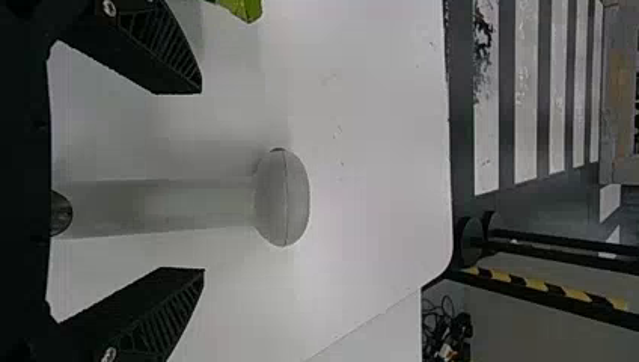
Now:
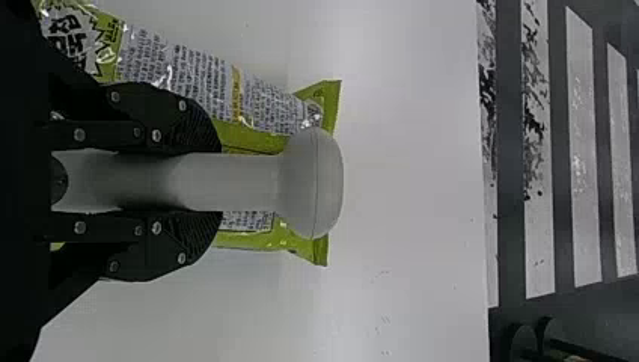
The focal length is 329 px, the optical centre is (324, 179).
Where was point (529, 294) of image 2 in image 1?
[477, 191]
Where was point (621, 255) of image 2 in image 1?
[553, 154]
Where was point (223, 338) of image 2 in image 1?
[141, 113]
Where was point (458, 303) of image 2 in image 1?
[421, 130]
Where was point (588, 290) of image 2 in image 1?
[525, 186]
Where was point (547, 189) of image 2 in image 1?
[494, 92]
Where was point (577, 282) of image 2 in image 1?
[517, 179]
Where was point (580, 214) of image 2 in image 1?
[522, 117]
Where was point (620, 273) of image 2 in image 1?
[551, 170]
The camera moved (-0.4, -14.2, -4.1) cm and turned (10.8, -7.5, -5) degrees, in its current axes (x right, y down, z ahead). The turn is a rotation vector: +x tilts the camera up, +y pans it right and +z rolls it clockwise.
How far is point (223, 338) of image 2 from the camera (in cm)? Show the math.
In image 1: (141, 113)
Lens distortion: small
Corrected for the turn = (141, 113) rotated by (-10.8, 7.5, 5) degrees = (200, 165)
Shift in y = 165 - 338 = -173 px
Pixels from centre = 165 - 179 = -14 px
Depth = (focal length * move down - pixels from centre * move ahead) / shift = (329 * (-14.2) - (-14) * (-4.1)) / (-173) = (-4671.8 - 57.4) / (-173) = -4729.2 / (-173) = 27.3 cm
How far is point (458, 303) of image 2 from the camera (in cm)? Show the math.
In image 1: (421, 130)
Lens distortion: small
Corrected for the turn = (421, 130) rotated by (-10.8, 7.5, 5) degrees = (470, 202)
Shift in y = 202 - 303 = -101 px
Pixels from centre = 202 - 179 = 23 px
Depth = (focal length * move down - pixels from centre * move ahead) / shift = (329 * (-14.2) - 23 * (-4.1)) / (-101) = (-4671.8 - (-94.3)) / (-101) = -4577.5 / (-101) = 45.3 cm
